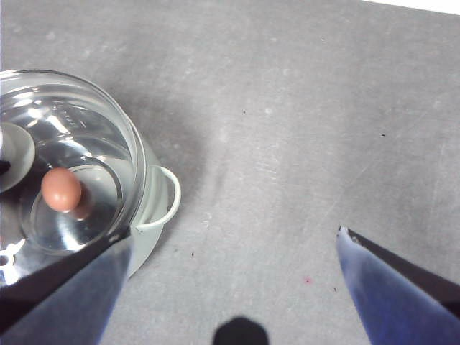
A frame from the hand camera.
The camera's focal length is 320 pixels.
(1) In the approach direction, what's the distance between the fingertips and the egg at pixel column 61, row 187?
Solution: approx. 231 mm
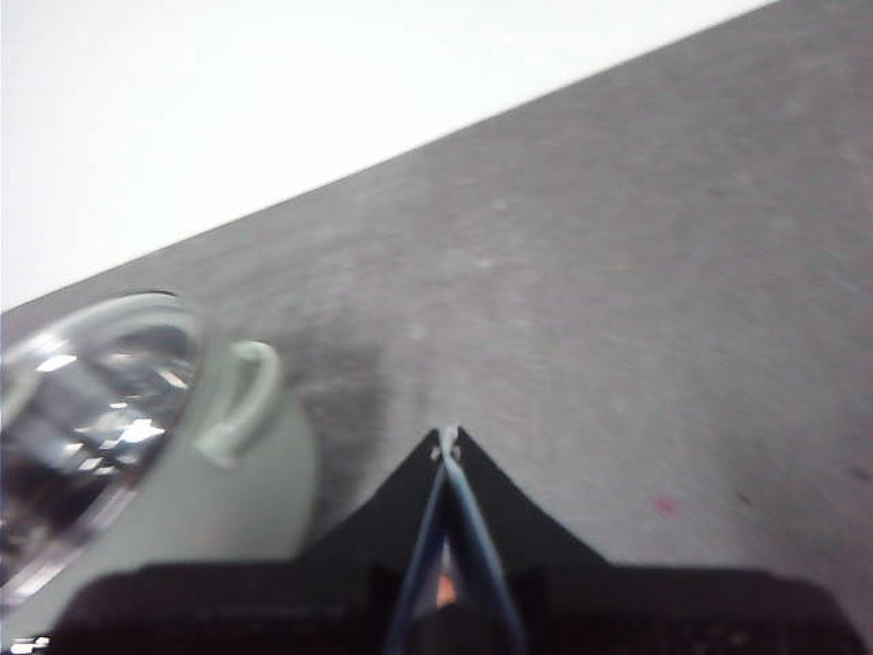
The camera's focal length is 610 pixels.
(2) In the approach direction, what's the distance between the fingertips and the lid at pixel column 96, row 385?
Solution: approx. 273 mm
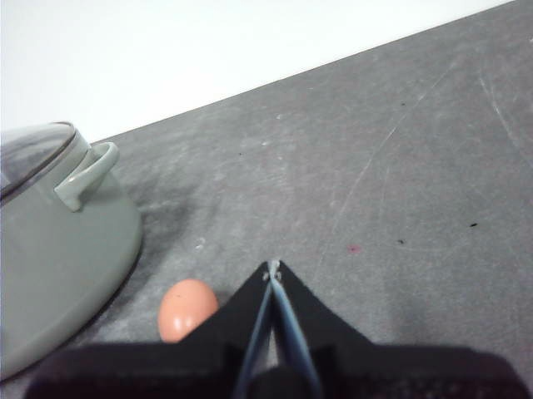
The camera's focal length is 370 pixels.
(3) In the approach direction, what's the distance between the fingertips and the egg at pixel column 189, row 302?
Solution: approx. 103 mm
